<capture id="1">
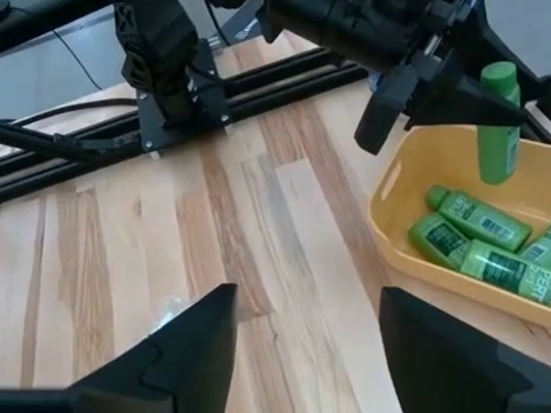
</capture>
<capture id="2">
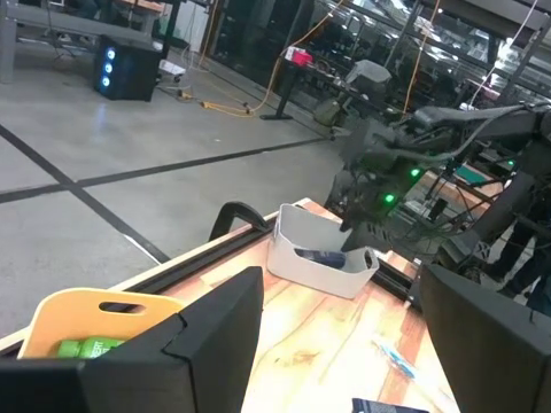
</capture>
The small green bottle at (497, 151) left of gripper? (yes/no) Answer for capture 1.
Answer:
no
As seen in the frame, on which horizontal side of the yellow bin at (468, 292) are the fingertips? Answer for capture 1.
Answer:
left
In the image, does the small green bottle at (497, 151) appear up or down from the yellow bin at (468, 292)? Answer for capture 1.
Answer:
up
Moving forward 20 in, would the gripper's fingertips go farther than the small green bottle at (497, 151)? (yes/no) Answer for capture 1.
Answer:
yes
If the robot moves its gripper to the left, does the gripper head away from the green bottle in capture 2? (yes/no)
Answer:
no
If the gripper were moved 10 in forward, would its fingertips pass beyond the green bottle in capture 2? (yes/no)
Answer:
yes
